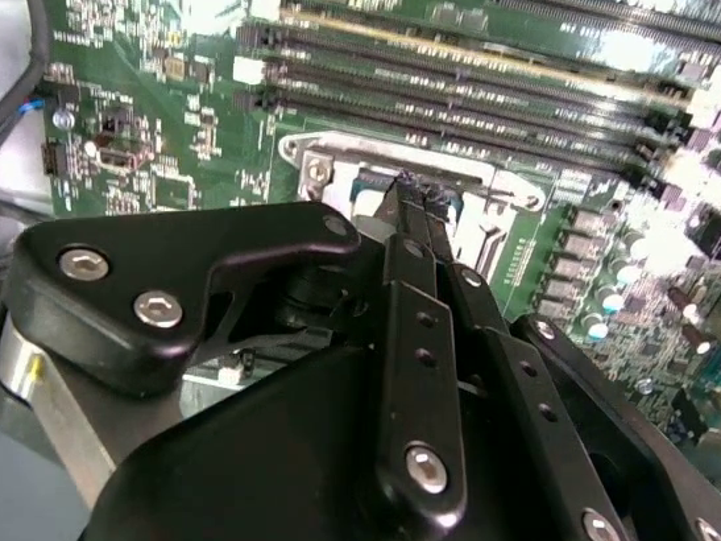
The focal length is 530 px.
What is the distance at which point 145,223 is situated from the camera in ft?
0.281

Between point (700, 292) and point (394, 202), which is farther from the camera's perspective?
point (700, 292)

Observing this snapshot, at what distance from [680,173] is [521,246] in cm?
6.1

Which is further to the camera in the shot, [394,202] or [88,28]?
[88,28]

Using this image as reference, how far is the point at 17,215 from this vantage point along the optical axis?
9.41 inches

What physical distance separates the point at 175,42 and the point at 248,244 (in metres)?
0.123

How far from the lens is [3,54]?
20.1 cm

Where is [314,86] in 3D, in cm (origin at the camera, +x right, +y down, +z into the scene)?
(-1.6, -6.4, 18.1)

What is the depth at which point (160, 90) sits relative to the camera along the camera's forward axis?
0.190 m

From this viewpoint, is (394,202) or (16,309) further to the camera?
(394,202)

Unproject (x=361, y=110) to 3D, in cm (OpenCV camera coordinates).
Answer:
(0.1, -5.7, 18.3)

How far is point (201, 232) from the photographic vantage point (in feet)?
0.296

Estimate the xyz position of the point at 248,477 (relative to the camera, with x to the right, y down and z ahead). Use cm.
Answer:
(-1.3, 2.4, 6.1)

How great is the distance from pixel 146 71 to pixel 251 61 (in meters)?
0.048

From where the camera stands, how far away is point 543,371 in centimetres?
9.5

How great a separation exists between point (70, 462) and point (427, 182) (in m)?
0.152

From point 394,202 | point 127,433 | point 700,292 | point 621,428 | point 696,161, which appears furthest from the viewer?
point 700,292

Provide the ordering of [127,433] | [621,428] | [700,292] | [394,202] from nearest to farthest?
1. [127,433]
2. [621,428]
3. [394,202]
4. [700,292]

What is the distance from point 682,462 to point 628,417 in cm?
1.1

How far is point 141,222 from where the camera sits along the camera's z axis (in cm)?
8.6

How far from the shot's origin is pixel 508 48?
17.1 cm

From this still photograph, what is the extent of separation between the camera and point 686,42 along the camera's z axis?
158 millimetres

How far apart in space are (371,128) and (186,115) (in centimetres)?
6.9
